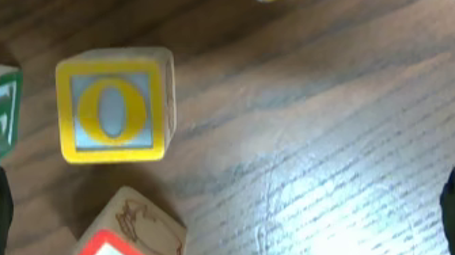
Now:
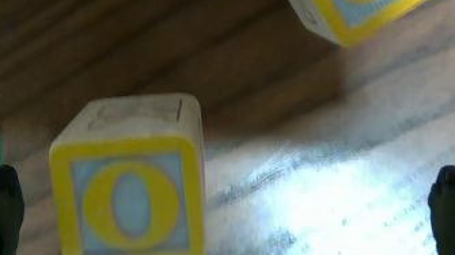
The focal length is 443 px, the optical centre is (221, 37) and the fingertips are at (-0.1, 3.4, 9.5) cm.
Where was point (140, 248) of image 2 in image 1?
[116, 145]
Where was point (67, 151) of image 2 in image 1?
[68, 68]
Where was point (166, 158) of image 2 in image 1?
[139, 77]
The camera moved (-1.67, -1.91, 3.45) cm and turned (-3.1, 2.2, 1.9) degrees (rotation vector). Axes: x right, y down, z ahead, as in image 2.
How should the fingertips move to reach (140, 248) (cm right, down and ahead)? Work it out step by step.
Same point in image 1: (116, 145)
Lens distortion: small
Corrected for the turn = (116, 145) rotated by (3.1, -2.2, -1.9) degrees = (102, 125)
Parallax in y = 125 − 248 = -123 px
Pixels from centre = 125 − 37 = 88 px
Depth = (focal length × move down − pixels from centre × move ahead) / parallax = (443 × (-1.91) − 88 × 3.45) / (-123) = (-846.13 − 303.6) / (-123) = -1149.73 / (-123) = 9.3 cm
Right of the camera = (x − centre x) × depth / focal length = (140 − 221) × 9.3 / 443 = -1.7 cm
Down from the camera = (y − centre y) × depth / focal length = (248 − 37) × 9.3 / 443 = 4.4 cm
Offset = (right, down, depth) − fingertips = (-1.7, 4.4, 9.3) − (-0.1, 3.4, 9.5) = (-1.6, 1.0, -0.2) cm
Is that point where the fingertips would close? yes
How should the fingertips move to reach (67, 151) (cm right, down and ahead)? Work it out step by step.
Same point in image 1: (68, 68)
Lens distortion: small
Corrected for the turn = (68, 68) rotated by (3.1, -2.2, -1.9) degrees = (50, 50)
Parallax in y = 50 − 151 = -101 px
Pixels from centre = 50 − 37 = 13 px
Depth = (focal length × move down − pixels from centre × move ahead) / parallax = (443 × (-1.91) − 13 × 3.45) / (-101) = (-846.13 − 44.85) / (-101) = -890.98 / (-101) = 8.8 cm
Right of the camera = (x − centre x) × depth / focal length = (67 − 221) × 8.8 / 443 = -3.1 cm
Down from the camera = (y − centre y) × depth / focal length = (151 − 37) × 8.8 / 443 = 2.3 cm
Offset = (right, down, depth) − fingertips = (-3.1, 2.3, 8.8) − (-0.1, 3.4, 9.5) = (-3.0, -1.1, -0.7) cm
Is that point where the fingertips would close? maybe
